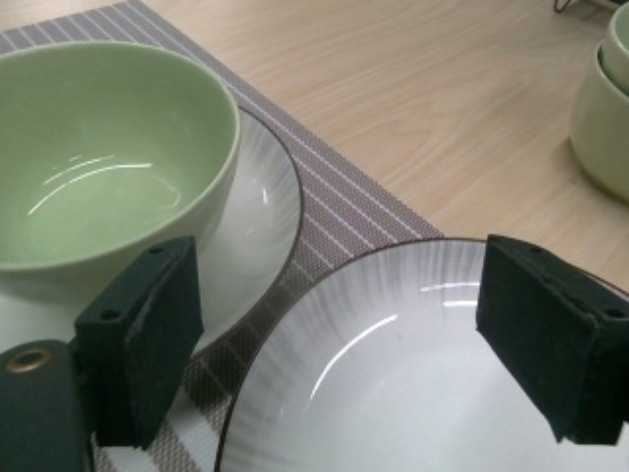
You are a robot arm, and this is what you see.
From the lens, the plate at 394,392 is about 166 mm away.
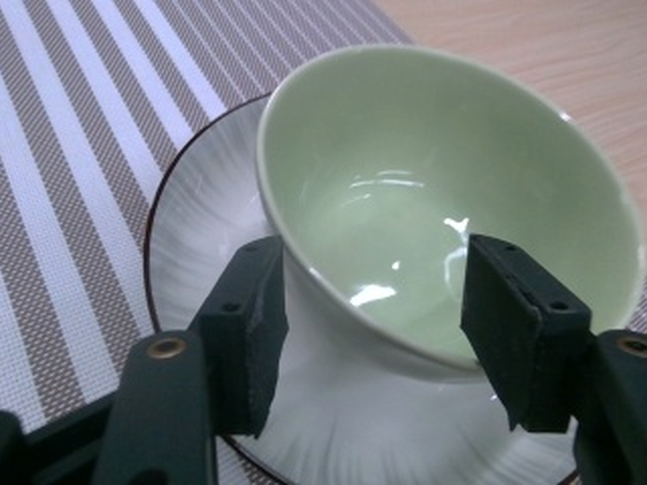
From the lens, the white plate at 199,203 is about 172 mm away.
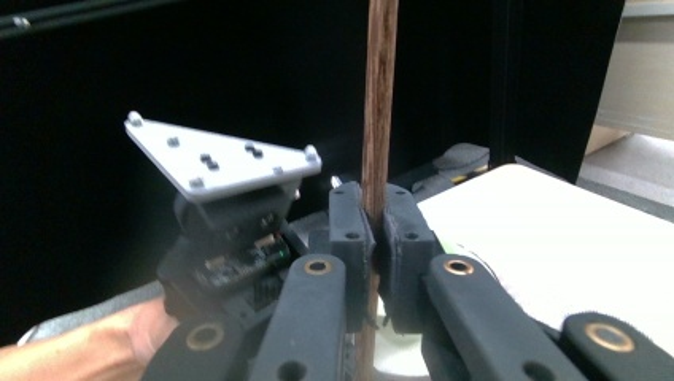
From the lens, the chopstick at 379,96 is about 83 mm away.
